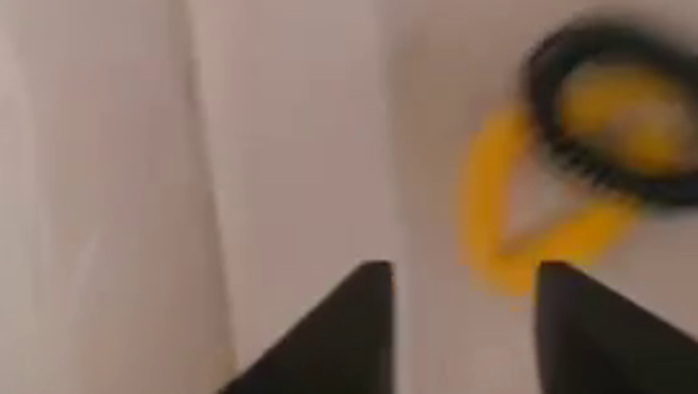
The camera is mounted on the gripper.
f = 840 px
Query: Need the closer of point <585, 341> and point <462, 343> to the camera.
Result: point <585, 341>
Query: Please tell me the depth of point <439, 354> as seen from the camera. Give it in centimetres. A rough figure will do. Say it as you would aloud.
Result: twenty-two centimetres
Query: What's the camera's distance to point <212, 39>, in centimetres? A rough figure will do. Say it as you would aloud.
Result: twenty centimetres
